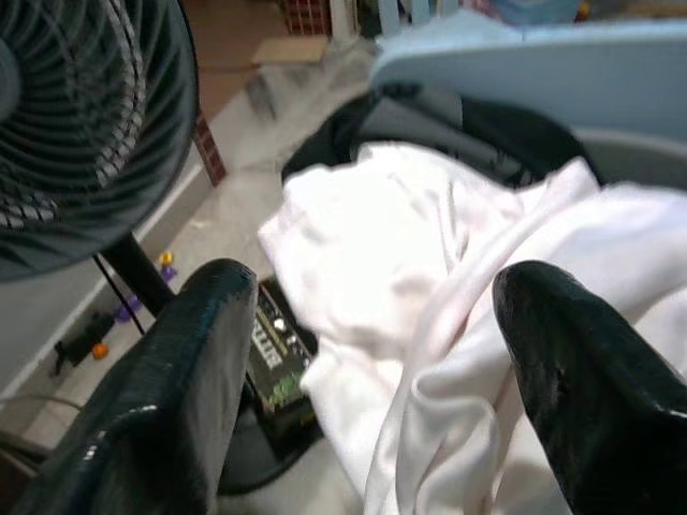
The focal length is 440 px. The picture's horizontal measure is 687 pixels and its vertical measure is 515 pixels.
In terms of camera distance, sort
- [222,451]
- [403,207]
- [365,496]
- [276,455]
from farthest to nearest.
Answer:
[276,455] > [403,207] > [365,496] > [222,451]

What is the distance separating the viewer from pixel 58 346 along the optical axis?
88.0 centimetres

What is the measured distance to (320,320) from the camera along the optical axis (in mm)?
220

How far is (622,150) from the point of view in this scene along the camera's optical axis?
0.302 meters

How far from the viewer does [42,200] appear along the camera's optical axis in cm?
28.9

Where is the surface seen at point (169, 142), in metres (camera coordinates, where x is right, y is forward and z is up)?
(-0.129, 0.311, 0.085)

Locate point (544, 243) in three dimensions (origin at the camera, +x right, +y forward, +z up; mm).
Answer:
(95, 209, 8)

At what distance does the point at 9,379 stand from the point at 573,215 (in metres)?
0.985

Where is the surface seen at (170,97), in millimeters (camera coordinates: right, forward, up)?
(-122, 295, 112)

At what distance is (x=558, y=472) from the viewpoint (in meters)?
0.076

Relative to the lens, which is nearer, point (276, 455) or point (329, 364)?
point (329, 364)

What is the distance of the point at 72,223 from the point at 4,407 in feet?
2.485

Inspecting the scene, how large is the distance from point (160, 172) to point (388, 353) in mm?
223

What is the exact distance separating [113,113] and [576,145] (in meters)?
0.317

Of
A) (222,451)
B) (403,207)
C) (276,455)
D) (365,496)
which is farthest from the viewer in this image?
(276,455)

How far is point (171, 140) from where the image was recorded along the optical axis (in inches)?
12.27

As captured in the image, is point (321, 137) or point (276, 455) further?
point (276, 455)

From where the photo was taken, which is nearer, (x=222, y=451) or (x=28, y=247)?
(x=222, y=451)

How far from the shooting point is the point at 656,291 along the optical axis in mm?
166

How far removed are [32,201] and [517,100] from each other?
0.344 meters

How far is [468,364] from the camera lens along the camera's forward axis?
0.493 feet

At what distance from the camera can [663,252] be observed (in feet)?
0.601

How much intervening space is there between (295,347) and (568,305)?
674mm
